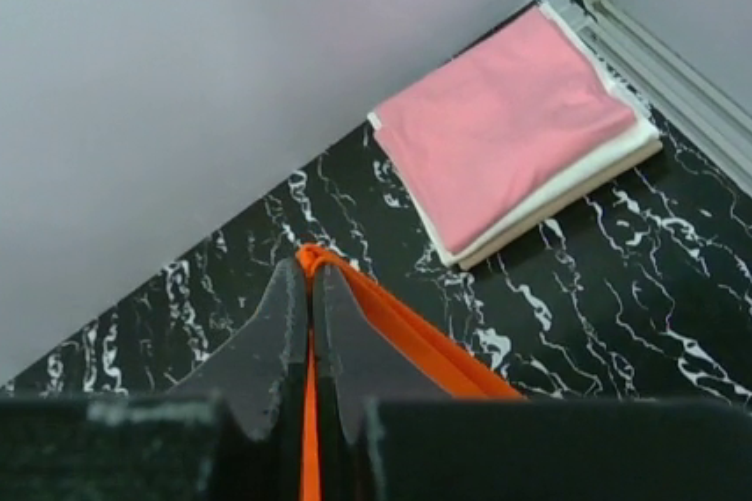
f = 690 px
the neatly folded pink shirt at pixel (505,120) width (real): 22.0 centimetres
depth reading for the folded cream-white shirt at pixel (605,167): 64.4 centimetres
